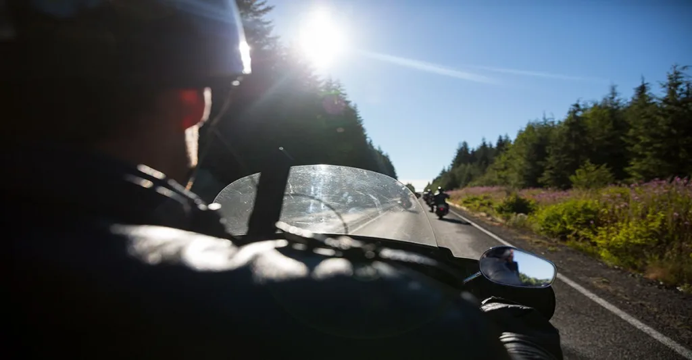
### Give me the depth of the motorcycle windshield.
a) 199.7 centimetres b) 432.4 centimetres c) 42.6 centimetres d) 92.2 centimetres
d) 92.2 centimetres

### Distance from the spot at [356, 201] to the motorcycle windshield @ [334, 204]?
a) 3.0 centimetres b) 10.8 centimetres c) 20.5 centimetres d) 5.7 centimetres
d) 5.7 centimetres

### Is the spot at [365, 298] less than 60 centimetres away from where the picture was taken?
a) No b) Yes
b) Yes

### the depth at the spot at [356, 201]?
a) 136.1 centimetres b) 95.8 centimetres
b) 95.8 centimetres

### Please determine whether the spot at [144, 75] is closer to the camera than the spot at [372, 227].
a) Yes b) No
a) Yes

### What is the Euclidean distance between the spot at [144, 75] and the spot at [365, 298]?
a) 17.8 centimetres b) 35.5 centimetres c) 70.7 centimetres
b) 35.5 centimetres

